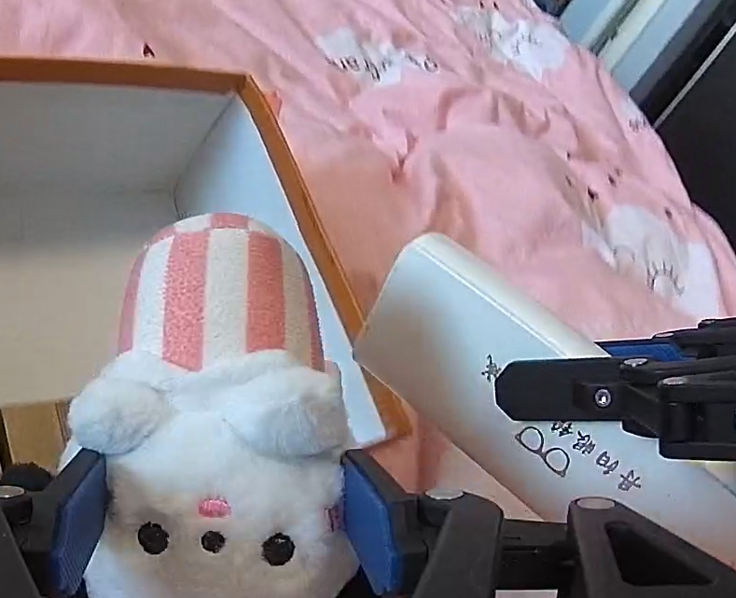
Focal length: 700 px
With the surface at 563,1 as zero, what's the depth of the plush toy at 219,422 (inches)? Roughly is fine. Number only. -142
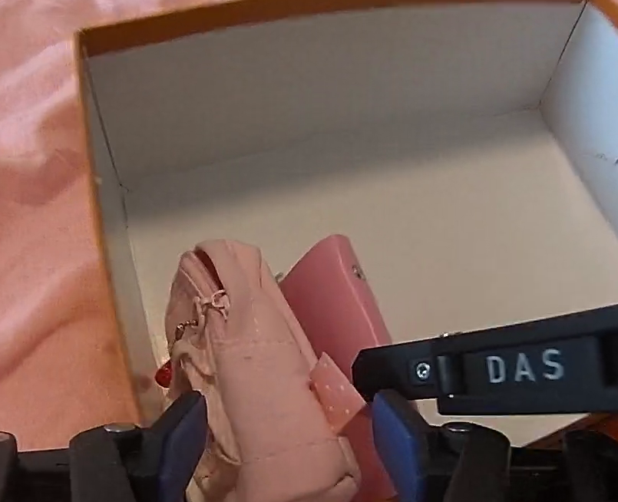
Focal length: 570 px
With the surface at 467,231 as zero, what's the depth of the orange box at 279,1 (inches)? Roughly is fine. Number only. -3
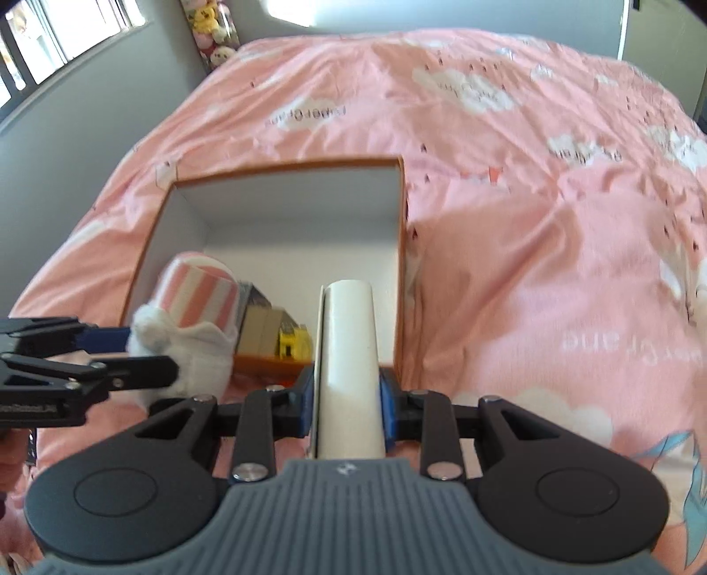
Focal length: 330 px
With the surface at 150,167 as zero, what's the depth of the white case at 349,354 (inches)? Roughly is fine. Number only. -16
